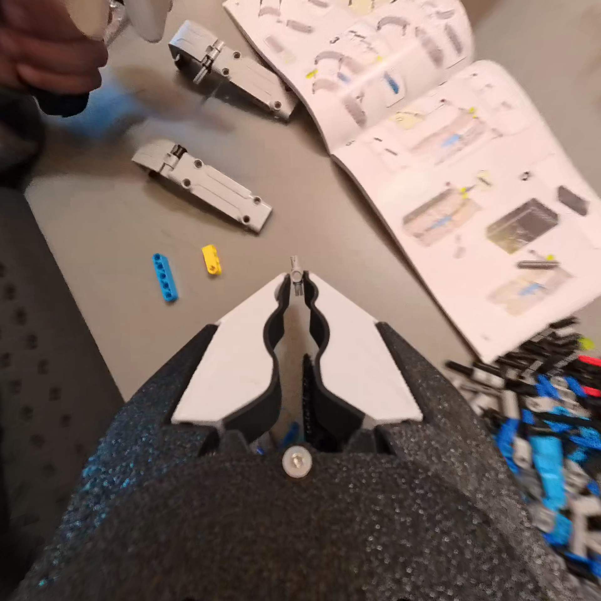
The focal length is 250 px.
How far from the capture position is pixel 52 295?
0.20 m

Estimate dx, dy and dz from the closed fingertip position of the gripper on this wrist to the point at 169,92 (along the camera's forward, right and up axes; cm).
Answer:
(7.0, -11.5, 16.9)

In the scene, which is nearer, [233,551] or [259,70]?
[233,551]

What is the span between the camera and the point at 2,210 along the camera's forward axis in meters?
0.20

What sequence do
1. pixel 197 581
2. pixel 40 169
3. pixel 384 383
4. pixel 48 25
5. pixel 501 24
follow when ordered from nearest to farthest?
pixel 197 581, pixel 384 383, pixel 48 25, pixel 501 24, pixel 40 169

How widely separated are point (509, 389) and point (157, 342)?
24.8 centimetres

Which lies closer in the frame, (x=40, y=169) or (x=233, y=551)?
(x=233, y=551)

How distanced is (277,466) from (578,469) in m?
0.20

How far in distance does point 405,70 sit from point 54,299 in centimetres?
31.5

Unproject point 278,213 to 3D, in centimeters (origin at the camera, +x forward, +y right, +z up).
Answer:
(19.8, -1.7, 6.8)

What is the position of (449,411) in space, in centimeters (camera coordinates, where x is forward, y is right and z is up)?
(6.5, 3.8, -2.9)

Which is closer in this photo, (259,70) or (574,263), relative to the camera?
(574,263)

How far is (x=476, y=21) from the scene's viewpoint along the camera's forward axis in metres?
0.20

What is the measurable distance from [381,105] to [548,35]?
0.456 feet

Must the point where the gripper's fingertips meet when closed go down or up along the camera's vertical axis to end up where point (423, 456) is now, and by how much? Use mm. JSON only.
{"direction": "down", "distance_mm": 50}

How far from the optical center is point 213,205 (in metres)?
0.18

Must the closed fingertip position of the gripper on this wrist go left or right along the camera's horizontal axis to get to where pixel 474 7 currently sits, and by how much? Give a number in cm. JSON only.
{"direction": "right", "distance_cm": 13.9}

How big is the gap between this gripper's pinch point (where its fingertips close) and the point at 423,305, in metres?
0.09

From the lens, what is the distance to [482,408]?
0.523ft

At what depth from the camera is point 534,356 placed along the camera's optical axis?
0.16 metres

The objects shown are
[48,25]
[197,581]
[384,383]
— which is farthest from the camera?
[48,25]

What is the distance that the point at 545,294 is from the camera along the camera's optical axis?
0.548 ft

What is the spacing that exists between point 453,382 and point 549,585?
0.14 metres

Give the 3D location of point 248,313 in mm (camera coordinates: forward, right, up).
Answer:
(101, -21, -5)

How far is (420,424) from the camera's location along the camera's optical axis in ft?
0.20

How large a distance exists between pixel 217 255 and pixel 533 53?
11.28 inches

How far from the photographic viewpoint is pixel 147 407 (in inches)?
2.61
